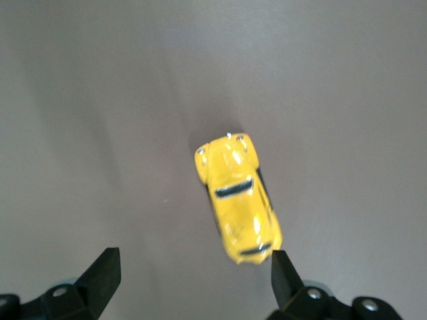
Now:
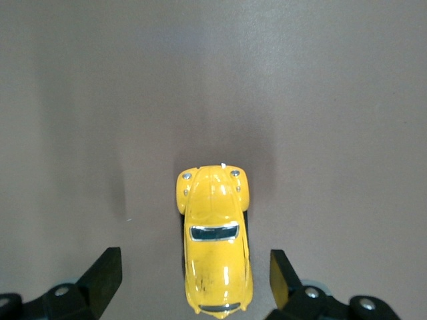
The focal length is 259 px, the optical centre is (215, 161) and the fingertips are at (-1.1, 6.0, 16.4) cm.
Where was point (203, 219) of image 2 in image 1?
[223, 180]
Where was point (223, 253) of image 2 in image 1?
[245, 203]
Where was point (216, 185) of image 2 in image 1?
[227, 152]
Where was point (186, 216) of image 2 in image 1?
[209, 183]
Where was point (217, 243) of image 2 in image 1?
[238, 196]
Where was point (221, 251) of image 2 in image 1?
[243, 202]
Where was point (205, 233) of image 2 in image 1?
[227, 192]
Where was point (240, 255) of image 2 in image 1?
[259, 202]
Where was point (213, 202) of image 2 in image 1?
[227, 166]
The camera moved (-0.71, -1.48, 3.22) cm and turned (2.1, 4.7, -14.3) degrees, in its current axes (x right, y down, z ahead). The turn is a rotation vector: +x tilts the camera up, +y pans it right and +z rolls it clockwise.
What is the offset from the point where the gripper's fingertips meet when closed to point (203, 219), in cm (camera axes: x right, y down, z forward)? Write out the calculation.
In image 1: (223, 180)
Lens distortion: small
Corrected for the turn = (223, 180) rotated by (-2.1, -4.7, 14.3) degrees = (196, 188)
Disparity in y = 188 - 219 = -31 px
Pixels from centre = 188 - 161 = 27 px
Depth = (focal length · move down - pixels from centre · move ahead) / disparity = (259 · (-1.48) - 27 · 3.22) / (-31) = (-383.32 - 86.94) / (-31) = -470.26 / (-31) = 15.2 cm
Right of the camera = (x - centre x) · depth / focal length = (203 - 215) · 15.2 / 259 = -0.7 cm
Down from the camera = (y - centre y) · depth / focal length = (219 - 161) · 15.2 / 259 = 3.4 cm
From the fingertips = (right, down, depth) - fingertips = (-0.7, 3.4, 15.2) - (-1.1, 6.0, 16.4) = (0.4, -2.6, -1.2) cm
Between the fingers? no
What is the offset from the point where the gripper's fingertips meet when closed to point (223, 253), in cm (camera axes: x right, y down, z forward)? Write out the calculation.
In image 1: (245, 203)
Lens distortion: small
Corrected for the turn = (245, 203) rotated by (-2.1, -4.7, 14.3) degrees = (211, 216)
Disparity in y = 216 - 253 = -37 px
Pixels from centre = 216 - 161 = 55 px
Depth = (focal length · move down - pixels from centre · move ahead) / disparity = (259 · (-1.48) - 55 · 3.22) / (-37) = (-383.32 - 177.1) / (-37) = -560.42 / (-37) = 15.1 cm
Right of the camera = (x - centre x) · depth / focal length = (223 - 215) · 15.1 / 259 = 0.5 cm
Down from the camera = (y - centre y) · depth / focal length = (253 - 161) · 15.1 / 259 = 5.4 cm
From the fingertips = (right, down, depth) - fingertips = (0.5, 5.4, 15.1) - (-1.1, 6.0, 16.4) = (1.6, -0.6, -1.3) cm
Between the fingers? yes
